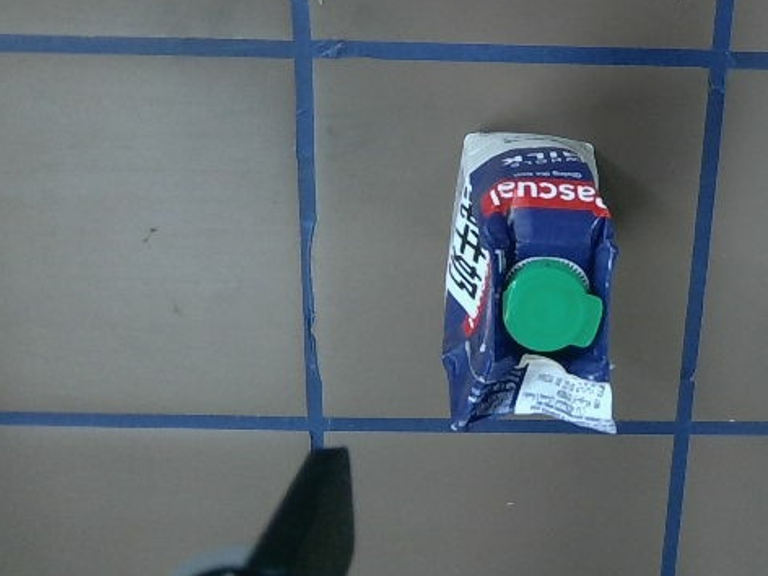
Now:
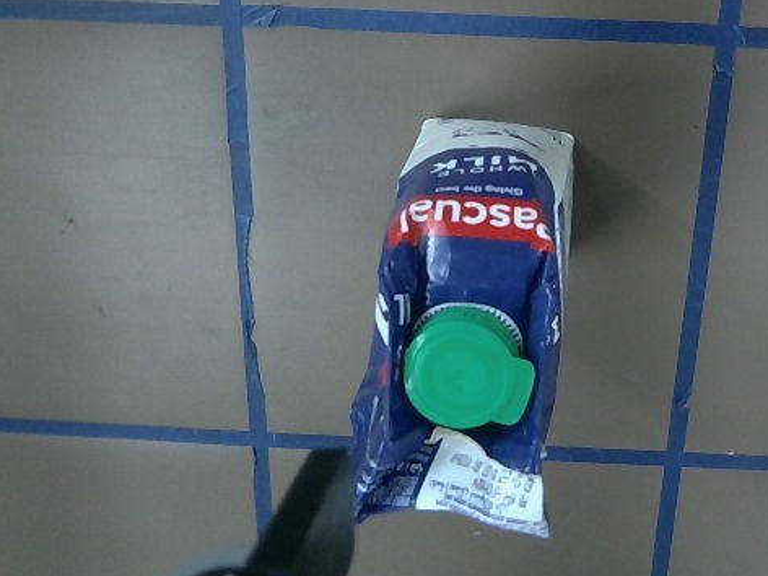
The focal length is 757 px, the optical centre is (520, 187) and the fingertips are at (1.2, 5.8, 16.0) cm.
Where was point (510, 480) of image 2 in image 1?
[585, 389]
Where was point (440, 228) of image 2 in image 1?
[523, 202]
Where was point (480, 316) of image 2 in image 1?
[559, 265]
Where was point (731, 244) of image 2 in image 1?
[727, 236]
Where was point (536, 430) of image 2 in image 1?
[604, 349]
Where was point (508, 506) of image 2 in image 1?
[585, 408]
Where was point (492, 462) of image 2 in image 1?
[570, 378]
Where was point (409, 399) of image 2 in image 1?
[506, 330]
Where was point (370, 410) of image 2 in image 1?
[463, 351]
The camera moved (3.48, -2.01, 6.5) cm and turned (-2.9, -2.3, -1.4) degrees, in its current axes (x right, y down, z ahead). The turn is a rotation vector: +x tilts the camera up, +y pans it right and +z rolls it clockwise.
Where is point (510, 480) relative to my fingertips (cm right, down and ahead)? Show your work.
Same point in image 1: (585, 389)
Lens distortion: small
Corrected for the turn = (585, 389) rotated by (2.9, 2.3, 1.4) degrees = (610, 351)
Disparity in y = 351 - 480 = -129 px
Pixels from centre = 351 - 187 = 164 px
Depth = (focal length * move down - pixels from centre * move ahead) / disparity = (757 * (-2.01) - 164 * 6.5) / (-129) = (-1521.57 - 1066) / (-129) = -2587.57 / (-129) = 20.1 cm
Right of the camera = (x - centre x) * depth / focal length = (510 - 520) * 20.1 / 757 = -0.3 cm
Down from the camera = (y - centre y) * depth / focal length = (480 - 187) * 20.1 / 757 = 7.8 cm
Offset = (right, down, depth) - fingertips = (-0.3, 7.8, 20.1) - (1.2, 5.8, 16.0) = (-1.5, 2.0, 4.1) cm
Is that point where the fingertips would close? no
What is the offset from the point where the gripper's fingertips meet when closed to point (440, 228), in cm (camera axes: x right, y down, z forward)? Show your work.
Same point in image 1: (523, 202)
Lens distortion: small
Corrected for the turn = (523, 202) rotated by (2.9, 2.3, 1.4) degrees = (554, 164)
Disparity in x = 554 - 440 = 114 px
Pixels from centre = 554 - 520 = 34 px
Depth = (focal length * move right - pixels from centre * move ahead) / disparity = (757 * 3.48 - 34 * 6.5) / 114 = (2634.36 - 221) / 114 = 2413.36 / 114 = 21.2 cm
Right of the camera = (x - centre x) * depth / focal length = (440 - 520) * 21.2 / 757 = -2.2 cm
Down from the camera = (y - centre y) * depth / focal length = (228 - 187) * 21.2 / 757 = 1.1 cm
Offset = (right, down, depth) - fingertips = (-2.2, 1.1, 21.2) - (1.2, 5.8, 16.0) = (-3.4, -4.7, 5.2) cm
Is that point where the fingertips would close? no
